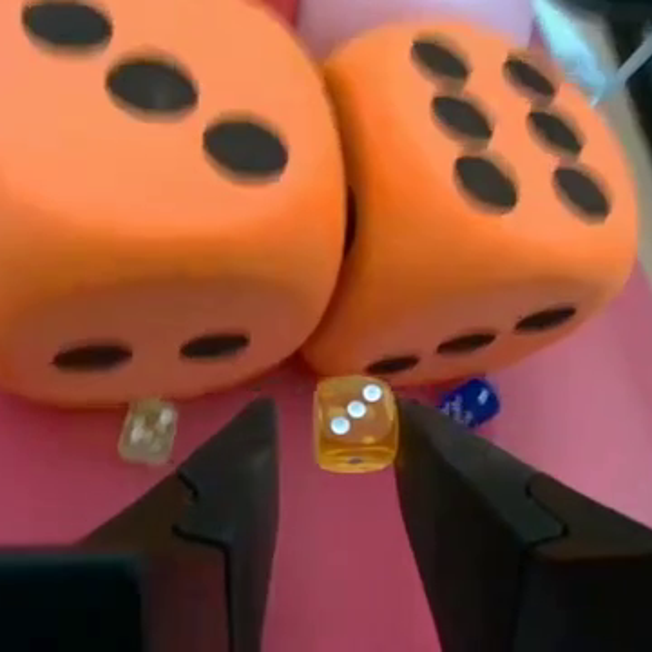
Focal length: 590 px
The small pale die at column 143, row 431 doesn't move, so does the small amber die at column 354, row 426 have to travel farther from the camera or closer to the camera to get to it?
farther
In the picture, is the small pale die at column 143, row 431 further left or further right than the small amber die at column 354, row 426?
left
